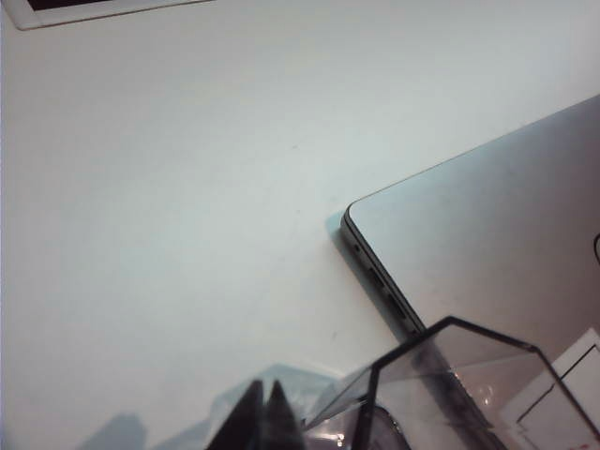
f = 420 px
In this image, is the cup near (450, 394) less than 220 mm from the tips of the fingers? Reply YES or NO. YES.
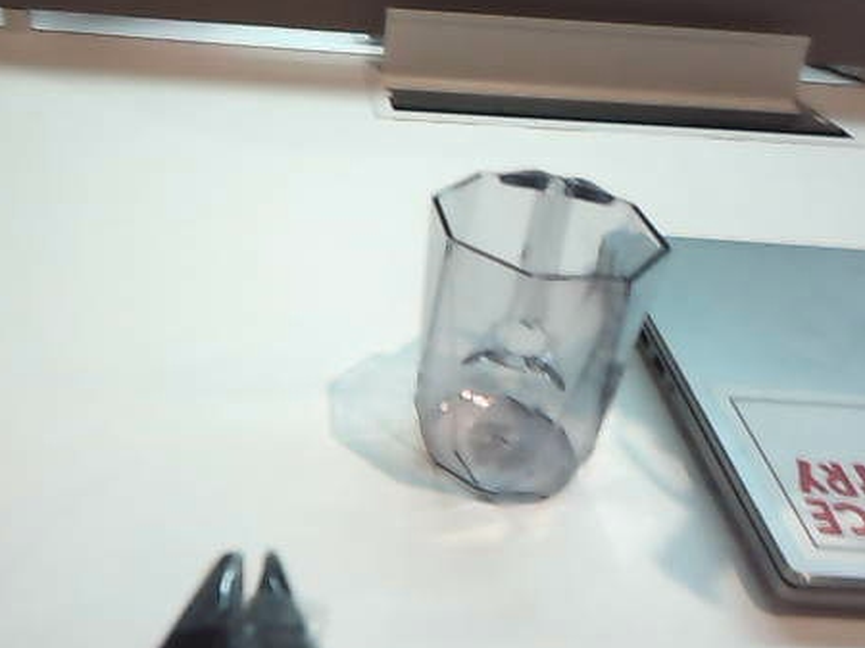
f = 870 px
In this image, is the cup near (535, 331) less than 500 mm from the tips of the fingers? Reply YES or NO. YES.
